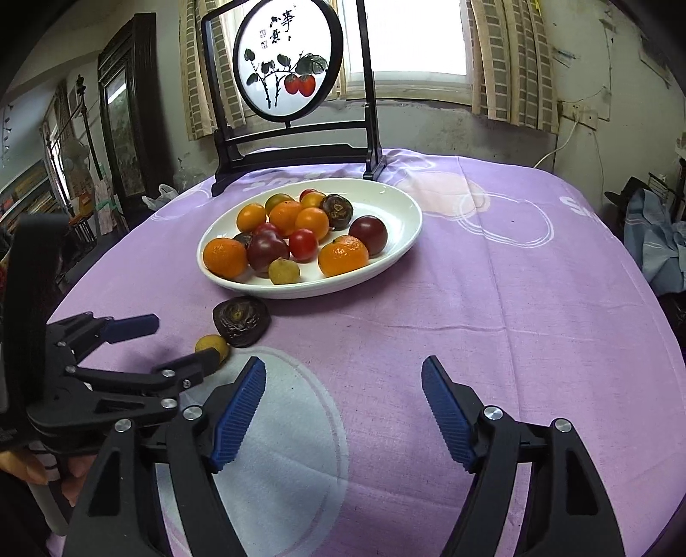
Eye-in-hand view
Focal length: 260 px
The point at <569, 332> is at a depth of 16 cm.
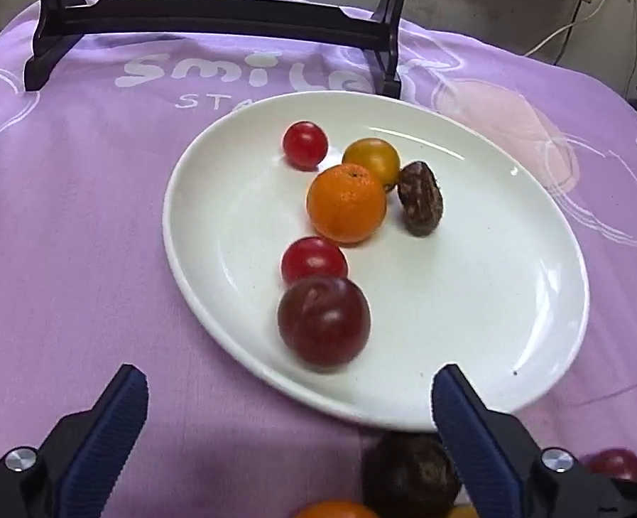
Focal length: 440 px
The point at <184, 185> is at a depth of 23 cm.
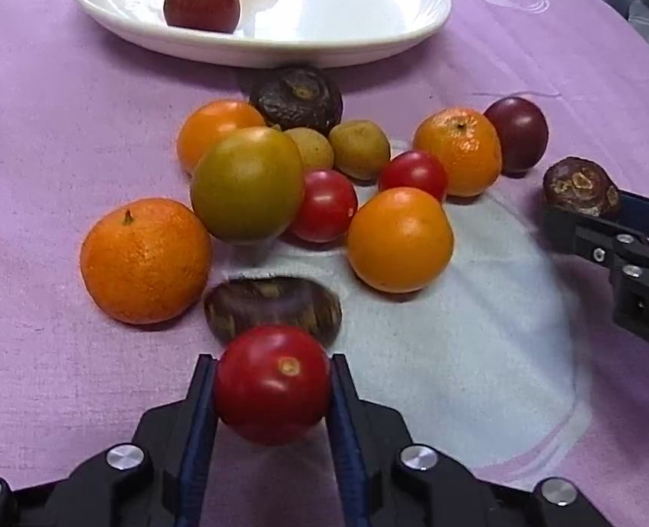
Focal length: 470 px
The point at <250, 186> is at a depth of 14 cm.
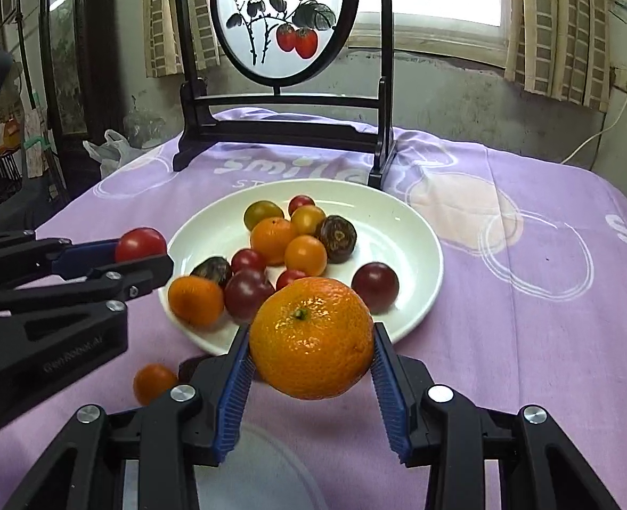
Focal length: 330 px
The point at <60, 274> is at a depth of 13 cm.
